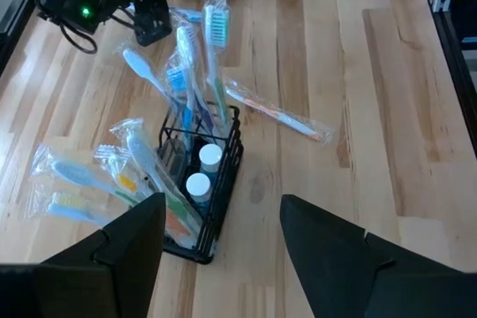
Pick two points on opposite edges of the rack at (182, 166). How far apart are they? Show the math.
True size: about 15.6 cm
Edge pixels: (199, 119), (207, 263)
Apparent size = sqrt((207 - 199)^2 + (263 - 119)^2) = 144 px
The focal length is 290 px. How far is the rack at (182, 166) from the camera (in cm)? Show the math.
Distance from the camera = focal length * true size / apparent size = 290 * 15.6 / 144 = 31.4 cm
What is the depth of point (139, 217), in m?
0.083
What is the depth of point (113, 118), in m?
0.444
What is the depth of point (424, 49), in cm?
40.4
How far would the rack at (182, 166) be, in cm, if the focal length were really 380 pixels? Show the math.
Distance from the camera = focal length * true size / apparent size = 380 * 15.6 / 144 = 41.2 cm
